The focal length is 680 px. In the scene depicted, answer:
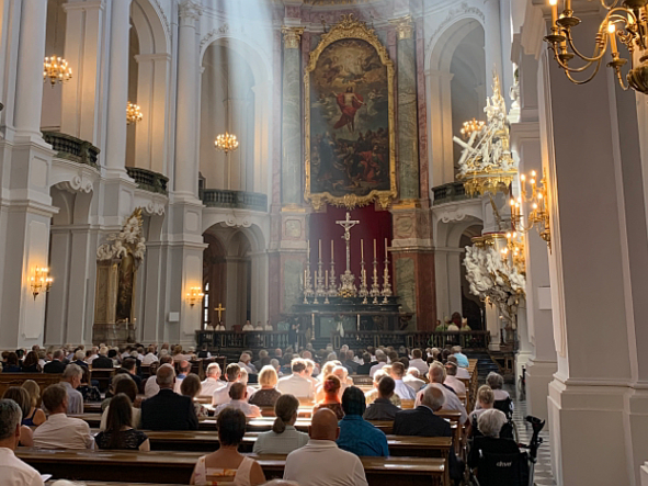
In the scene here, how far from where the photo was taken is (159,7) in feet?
68.8

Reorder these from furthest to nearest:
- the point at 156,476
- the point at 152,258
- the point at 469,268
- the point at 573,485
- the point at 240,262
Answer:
the point at 240,262 > the point at 152,258 > the point at 469,268 > the point at 573,485 > the point at 156,476

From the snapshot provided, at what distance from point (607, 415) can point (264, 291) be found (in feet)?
61.9

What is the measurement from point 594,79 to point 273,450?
159 inches

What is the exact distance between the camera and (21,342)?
1368cm

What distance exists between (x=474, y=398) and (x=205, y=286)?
19.8m

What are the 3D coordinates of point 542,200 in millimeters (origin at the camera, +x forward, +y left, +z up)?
(6767, -2143, 421)

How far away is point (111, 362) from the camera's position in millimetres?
11150

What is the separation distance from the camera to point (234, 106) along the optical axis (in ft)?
88.1

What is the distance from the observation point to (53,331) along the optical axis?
1651 cm

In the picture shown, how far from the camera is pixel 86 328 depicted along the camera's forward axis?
55.6 feet

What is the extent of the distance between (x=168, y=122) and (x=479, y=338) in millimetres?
11652

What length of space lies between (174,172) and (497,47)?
10.9 meters

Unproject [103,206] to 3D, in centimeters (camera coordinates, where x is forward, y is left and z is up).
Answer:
(1759, 580, 95)

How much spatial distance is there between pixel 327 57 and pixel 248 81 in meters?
3.60

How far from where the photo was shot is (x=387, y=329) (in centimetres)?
2092

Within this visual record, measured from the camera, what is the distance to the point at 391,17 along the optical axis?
80.1 feet

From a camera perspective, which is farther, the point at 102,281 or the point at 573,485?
the point at 102,281

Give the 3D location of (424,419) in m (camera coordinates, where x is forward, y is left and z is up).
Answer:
(5.25, -0.77, -1.36)

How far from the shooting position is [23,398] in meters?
4.49

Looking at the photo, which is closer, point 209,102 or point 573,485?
point 573,485

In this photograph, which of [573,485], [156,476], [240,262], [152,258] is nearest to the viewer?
[156,476]
